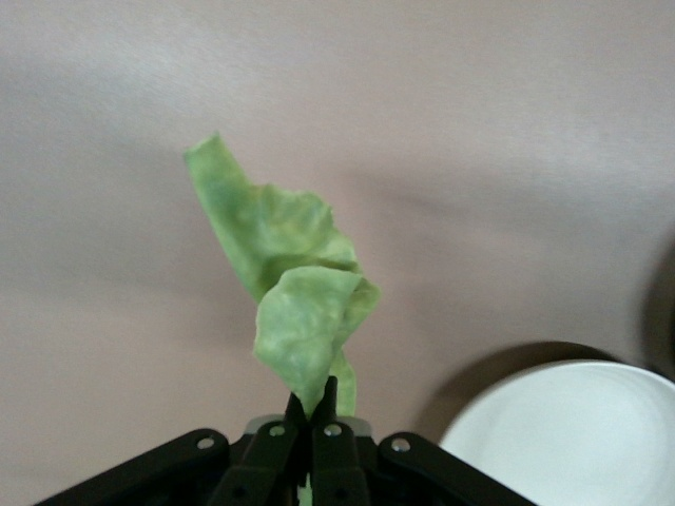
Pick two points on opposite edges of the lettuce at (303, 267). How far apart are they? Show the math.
Real size ≈ 4.0 cm
Endpoints: (246, 288), (353, 249)
Apparent size = √((353 - 246)² + (288 - 249)²) = 114 px
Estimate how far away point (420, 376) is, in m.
0.296
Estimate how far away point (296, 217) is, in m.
0.140
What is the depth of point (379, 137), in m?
0.248
